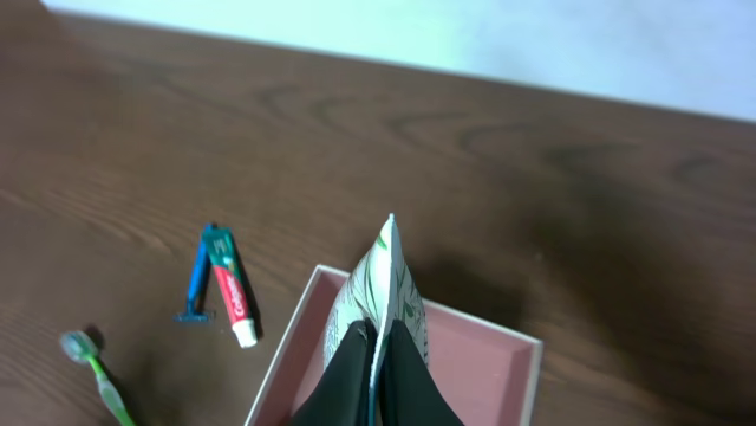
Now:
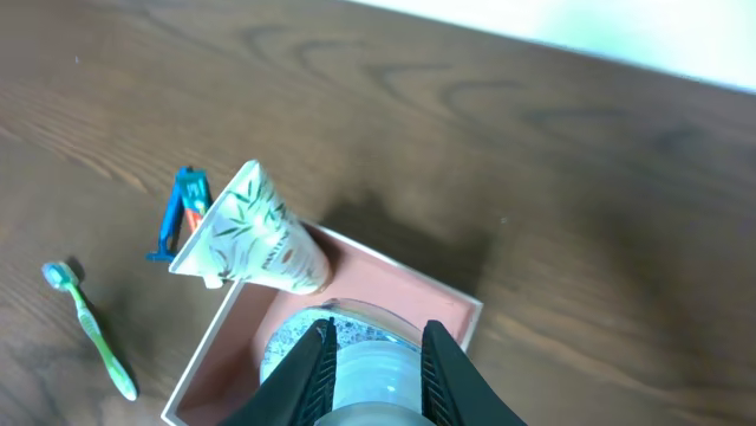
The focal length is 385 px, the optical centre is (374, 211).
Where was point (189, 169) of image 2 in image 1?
[214, 226]
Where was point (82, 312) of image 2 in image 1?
[103, 386]
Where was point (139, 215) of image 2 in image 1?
[163, 277]
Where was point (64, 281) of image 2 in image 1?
[83, 351]
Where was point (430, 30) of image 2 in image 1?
[441, 82]
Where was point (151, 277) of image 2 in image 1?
[179, 340]
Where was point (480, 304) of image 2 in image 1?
[539, 343]
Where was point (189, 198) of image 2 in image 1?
[216, 255]
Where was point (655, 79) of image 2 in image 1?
[658, 115]
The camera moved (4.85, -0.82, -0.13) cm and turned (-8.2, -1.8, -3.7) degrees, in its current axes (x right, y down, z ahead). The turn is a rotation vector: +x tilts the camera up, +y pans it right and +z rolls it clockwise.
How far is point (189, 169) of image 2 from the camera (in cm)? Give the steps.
In image 1: (214, 226)
Lens distortion: small
Without the rotation = (214, 226) rotated by (8.2, 1.8, 3.7) degrees = (228, 161)
Shift in x = 228 - 189 = 39 px
Pixels from centre = 228 - 374 = -146 px
Depth = (focal length · move right - pixels from centre · move ahead) / shift = (385 · 4.85 - (-146) · (-0.13)) / 39 = (1867.25 - 18.98) / 39 = 1848.27 / 39 = 47.4 cm
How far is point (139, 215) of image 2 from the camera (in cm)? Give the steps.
In image 1: (163, 277)
Lens distortion: small
Without the rotation = (163, 277) rotated by (8.2, 1.8, 3.7) degrees = (179, 208)
Shift in x = 179 - 139 = 40 px
Pixels from centre = 179 - 374 = -195 px
Depth = (focal length · move right - pixels from centre · move ahead) / shift = (385 · 4.85 - (-195) · (-0.13)) / 40 = (1867.25 - 25.35) / 40 = 1841.9 / 40 = 46.0 cm
